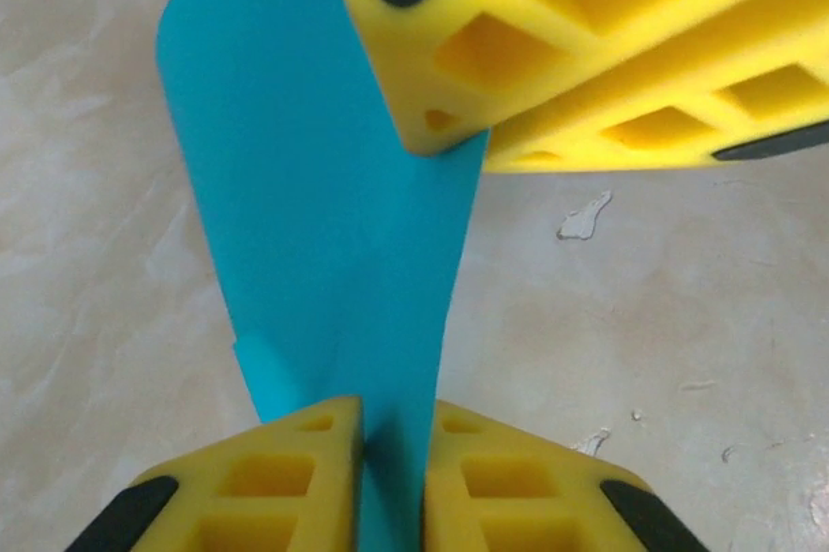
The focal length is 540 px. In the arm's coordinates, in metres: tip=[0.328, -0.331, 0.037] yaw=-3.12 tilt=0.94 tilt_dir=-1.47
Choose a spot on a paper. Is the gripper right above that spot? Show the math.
Paper: at (336, 231)
Going straight down, the gripper lands at: (388, 425)
Offset right in the picture ≈ -0.012 m
Offset up in the picture ≈ 0.042 m
Picture right, in the arm's axes = (cos(yaw), sin(yaw)) = (cos(-3.12), sin(-3.12)) = (-1.000, -0.022)
Picture up, in the arm's axes = (-sin(yaw), cos(yaw)) = (0.022, -1.000)
Move = offset right * picture right + offset up * picture up = -0.012 * (-1.000, -0.022) + 0.042 * (0.022, -1.000) = (0.013, -0.042) m
New position = tip + move = (0.328, -0.331) + (0.013, -0.042) = (0.341, -0.373) m
Distance to move = sqrt(0.013^2 + (-0.042)^2) = 0.044 m
Lined up (within 0.02 m)? 0.044 >= 0.02, so no
